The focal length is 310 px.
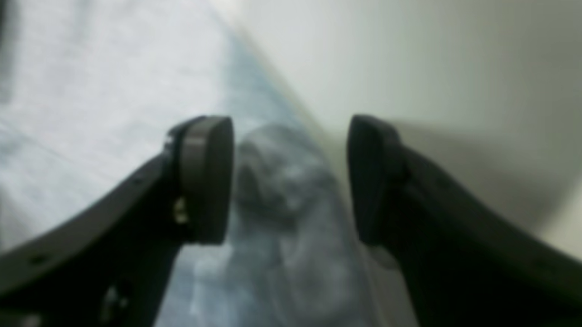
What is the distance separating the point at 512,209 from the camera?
0.09 m

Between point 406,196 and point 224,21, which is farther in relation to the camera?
point 224,21

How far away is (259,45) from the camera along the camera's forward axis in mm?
114

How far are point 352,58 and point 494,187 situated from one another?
2.37 inches

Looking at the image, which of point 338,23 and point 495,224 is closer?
point 495,224

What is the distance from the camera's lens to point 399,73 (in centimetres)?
10.0

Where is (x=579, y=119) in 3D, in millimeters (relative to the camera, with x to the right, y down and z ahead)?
(83, -13, 87)

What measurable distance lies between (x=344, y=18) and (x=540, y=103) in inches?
2.60

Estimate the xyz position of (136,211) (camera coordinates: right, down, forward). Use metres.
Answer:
(-0.035, 0.011, 0.069)

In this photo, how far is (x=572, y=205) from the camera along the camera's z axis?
8.7 centimetres

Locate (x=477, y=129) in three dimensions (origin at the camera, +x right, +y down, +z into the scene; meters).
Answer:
(0.057, -0.010, 0.094)

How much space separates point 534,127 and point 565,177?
0.02 m

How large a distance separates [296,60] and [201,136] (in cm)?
4.7

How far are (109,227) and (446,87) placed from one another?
0.10 metres

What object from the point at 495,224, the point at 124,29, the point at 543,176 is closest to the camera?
the point at 495,224

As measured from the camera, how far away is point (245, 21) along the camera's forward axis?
11.5 cm

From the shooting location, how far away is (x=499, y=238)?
0.06 metres

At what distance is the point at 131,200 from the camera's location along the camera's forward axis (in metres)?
0.07

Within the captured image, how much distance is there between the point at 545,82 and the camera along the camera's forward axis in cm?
9.0

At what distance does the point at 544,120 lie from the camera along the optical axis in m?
0.09

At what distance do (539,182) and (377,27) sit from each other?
0.07 metres

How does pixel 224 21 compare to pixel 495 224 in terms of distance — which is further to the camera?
pixel 224 21

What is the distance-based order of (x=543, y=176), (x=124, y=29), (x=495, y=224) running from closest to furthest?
(x=495, y=224)
(x=543, y=176)
(x=124, y=29)
